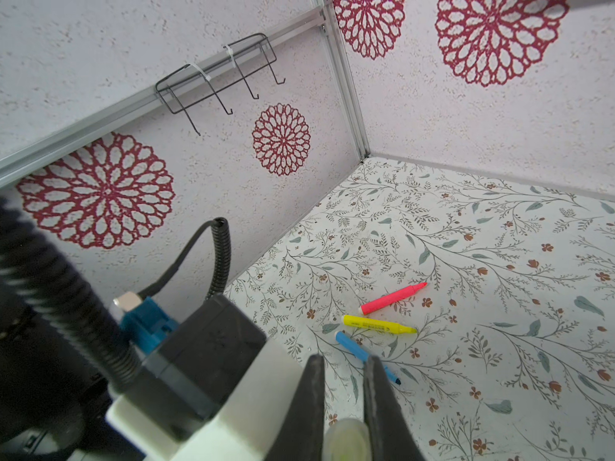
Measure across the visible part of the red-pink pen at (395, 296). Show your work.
Real size ≈ 11.9 cm
Endpoints: (361, 311), (427, 283)
Apparent size = √((427 − 361)² + (311 − 283)²) = 72 px
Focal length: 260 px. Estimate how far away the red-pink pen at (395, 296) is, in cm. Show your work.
Distance from the camera = focal length × real size ÷ apparent size = 260 × 11.9 ÷ 72 = 43.0 cm
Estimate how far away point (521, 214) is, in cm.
47.8
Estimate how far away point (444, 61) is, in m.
0.536
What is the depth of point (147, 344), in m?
0.086
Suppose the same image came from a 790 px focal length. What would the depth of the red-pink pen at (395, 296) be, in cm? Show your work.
Distance from the camera = focal length × real size ÷ apparent size = 790 × 11.9 ÷ 72 = 130.6 cm
